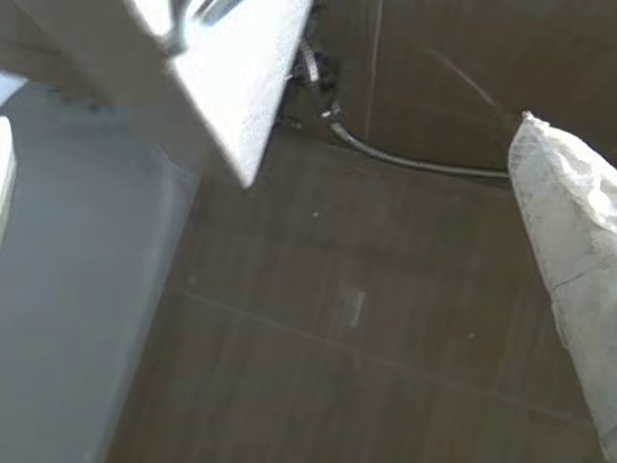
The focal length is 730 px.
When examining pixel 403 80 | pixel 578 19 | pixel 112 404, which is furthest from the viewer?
pixel 112 404

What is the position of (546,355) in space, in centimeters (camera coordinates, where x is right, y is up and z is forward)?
(34.9, -18.3, 116.0)

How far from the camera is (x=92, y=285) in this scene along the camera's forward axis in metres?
0.99

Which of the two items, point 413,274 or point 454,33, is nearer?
point 454,33

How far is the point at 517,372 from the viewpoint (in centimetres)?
115.6

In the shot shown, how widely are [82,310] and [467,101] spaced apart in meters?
0.57

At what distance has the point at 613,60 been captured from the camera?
0.69 meters

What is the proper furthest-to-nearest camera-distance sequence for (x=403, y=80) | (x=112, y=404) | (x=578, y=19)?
(x=112, y=404) > (x=403, y=80) > (x=578, y=19)

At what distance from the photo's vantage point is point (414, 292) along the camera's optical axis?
1.18m

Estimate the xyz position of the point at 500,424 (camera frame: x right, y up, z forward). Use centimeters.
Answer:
(27.8, -28.4, 114.5)

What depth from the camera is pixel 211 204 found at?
3.980ft

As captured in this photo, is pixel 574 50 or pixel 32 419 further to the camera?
pixel 32 419

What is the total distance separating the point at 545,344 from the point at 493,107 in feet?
1.51

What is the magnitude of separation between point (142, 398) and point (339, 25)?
68.2cm

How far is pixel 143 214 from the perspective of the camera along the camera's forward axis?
103.1 centimetres

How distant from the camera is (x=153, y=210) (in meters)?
1.04

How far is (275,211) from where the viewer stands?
120.8 centimetres

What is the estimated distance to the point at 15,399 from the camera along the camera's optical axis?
2.974 ft

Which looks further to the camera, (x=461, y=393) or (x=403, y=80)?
(x=461, y=393)

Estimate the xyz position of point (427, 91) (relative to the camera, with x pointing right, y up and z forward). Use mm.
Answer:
(132, 162, 854)

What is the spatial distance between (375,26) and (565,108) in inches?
9.05

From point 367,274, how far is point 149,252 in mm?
351

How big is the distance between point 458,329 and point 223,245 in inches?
15.40
